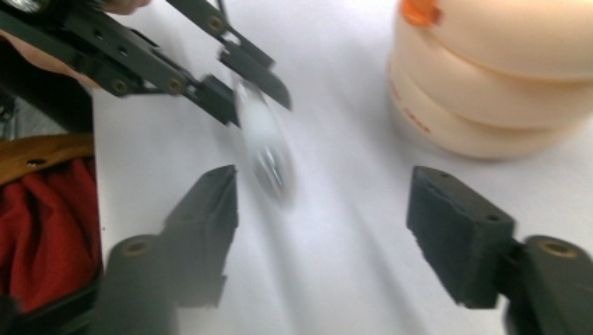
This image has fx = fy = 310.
[INFO] more distant of the point at 161,218 / the point at 155,20: The point at 155,20
[INFO] real distance the point at 161,218 to the point at 21,201: 17 centimetres
[INFO] estimated 3D distance, the point at 481,281 to the point at 17,247: 30 centimetres
